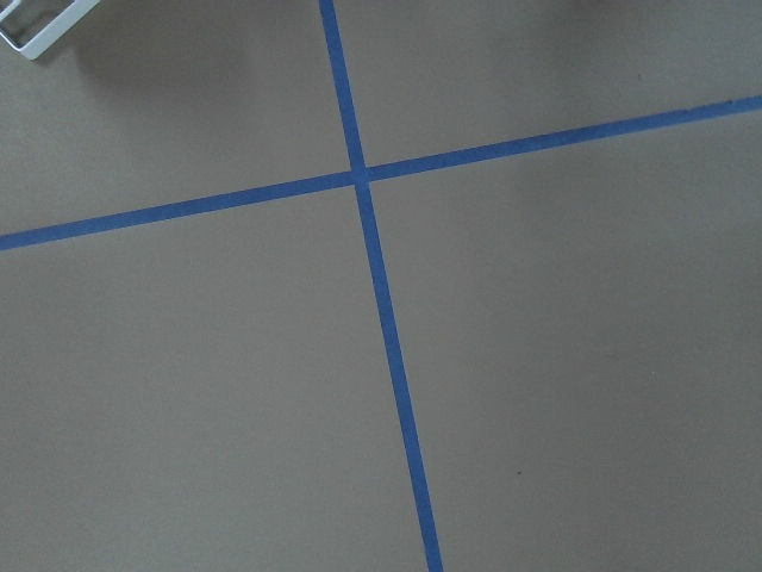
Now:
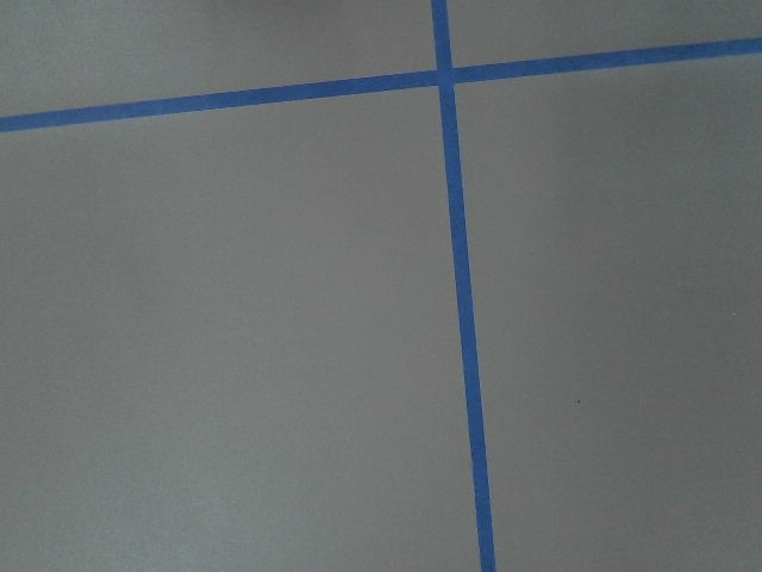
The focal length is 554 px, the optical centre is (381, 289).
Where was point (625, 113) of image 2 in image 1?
[530, 196]
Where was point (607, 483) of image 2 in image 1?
[557, 549]
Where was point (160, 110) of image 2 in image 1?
[87, 229]
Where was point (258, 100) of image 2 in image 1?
[183, 212]
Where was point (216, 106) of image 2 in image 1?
[142, 221]
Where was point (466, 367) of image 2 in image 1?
[408, 450]
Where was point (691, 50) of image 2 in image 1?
[582, 134]
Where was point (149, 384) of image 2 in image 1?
[94, 501]
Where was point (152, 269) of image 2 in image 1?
[90, 385]
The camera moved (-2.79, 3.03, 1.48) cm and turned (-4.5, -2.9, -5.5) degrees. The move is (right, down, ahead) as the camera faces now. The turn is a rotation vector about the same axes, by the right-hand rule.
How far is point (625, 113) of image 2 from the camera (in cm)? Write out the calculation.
In image 1: (530, 196)
Lens distortion: small
Corrected for the turn = (530, 196) rotated by (4.5, 2.9, 5.5) degrees = (574, 165)
Shift in y = 165 - 113 = 52 px
Pixels from centre = 165 - 289 = -124 px
Depth = (focal length · move down - pixels from centre · move ahead) / shift = (554 · 3.03 - (-124) · 1.48) / 52 = (1678.62 - (-183.52)) / 52 = 1862.14 / 52 = 35.8 cm
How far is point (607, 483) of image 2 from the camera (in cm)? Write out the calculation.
In image 1: (557, 549)
Lens distortion: small
Corrected for the turn = (557, 549) rotated by (4.5, 2.9, 5.5) degrees = (558, 518)
Shift in x = 558 - 607 = -49 px
Pixels from centre = 558 - 381 = 177 px
Depth = (focal length · move right - pixels from centre · move ahead) / shift = (554 · (-2.79) - 177 · 1.48) / (-49) = (-1545.66 - 261.96) / (-49) = -1807.62 / (-49) = 36.9 cm
